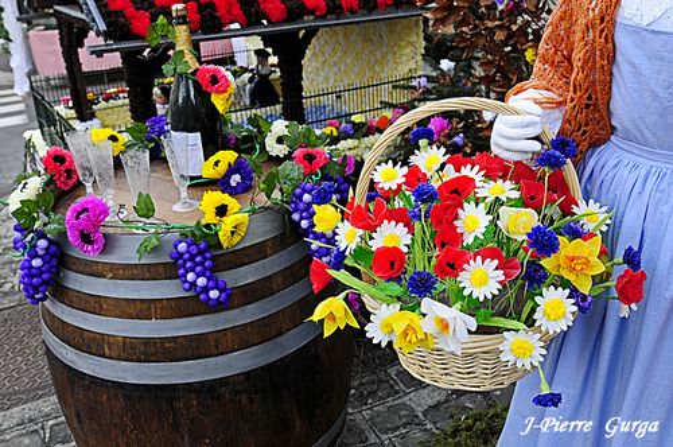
Any idea how wide the white glove is? I need it in m.
=> 0.10 m
Sanity check: how long is the champagne flute near x=179, y=171 really? I need it in m.
=> 0.18 m
Estimate, in the real 3D scene, the distance from the champagne flute near x=179, y=171 to the barrel metal hoop near x=183, y=366. I need it in m.
=> 0.43 m
Would you mind estimating how wide the bunch of purple grapes near x=37, y=263 is? I need it in m.
=> 0.08 m
In this image, is the wicker basket narrower than 0.67 m? (Y/N)
=> Y
